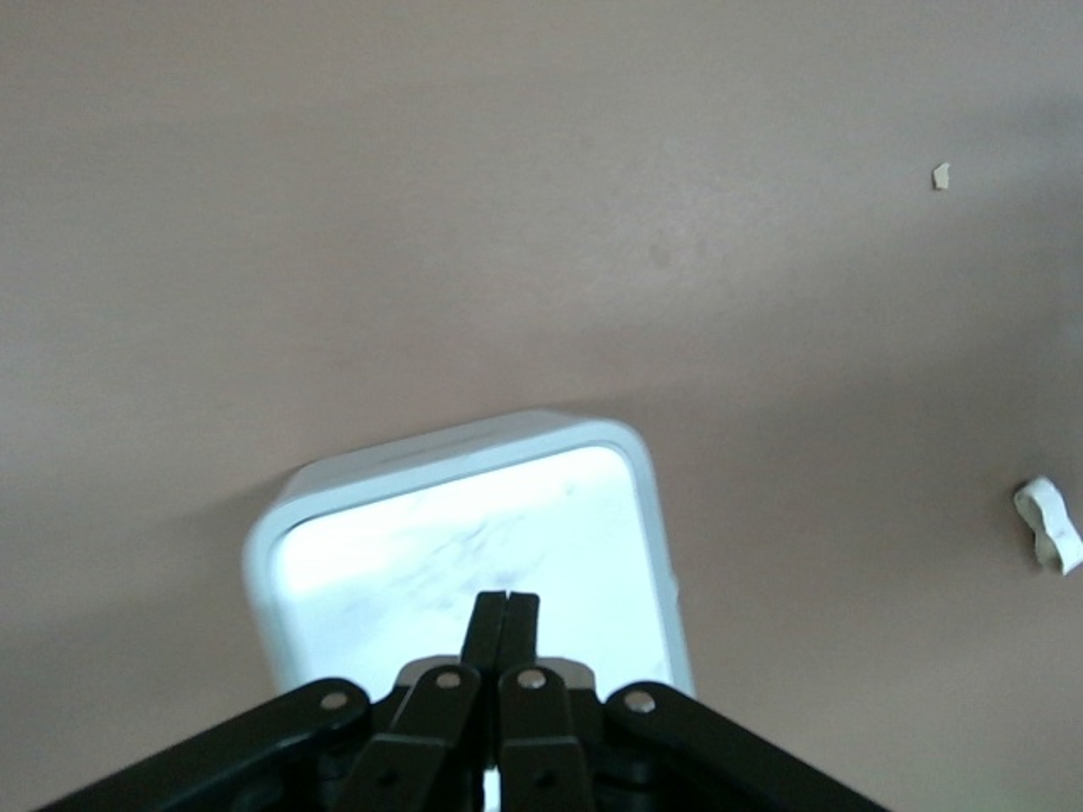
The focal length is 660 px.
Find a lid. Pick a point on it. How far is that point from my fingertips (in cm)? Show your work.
Where the fingertips would meet: pixel (505, 661), depth ≈ 16.4 cm
Lid: pixel (422, 552), depth ≈ 23.1 cm
Forward = object depth - fingertip depth = 23.1 - 16.4 = 6.7 cm
Right of the fingertips ≈ -3.3 cm
Down from the fingertips ≈ -1.3 cm
Total distance = √(forward² + right² + down²) = √(6.7² + (-3.3)² + (-1.3)²) = 7.6 cm
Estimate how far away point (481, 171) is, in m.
0.338
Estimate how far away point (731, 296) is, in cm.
38.4
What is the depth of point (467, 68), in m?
0.332
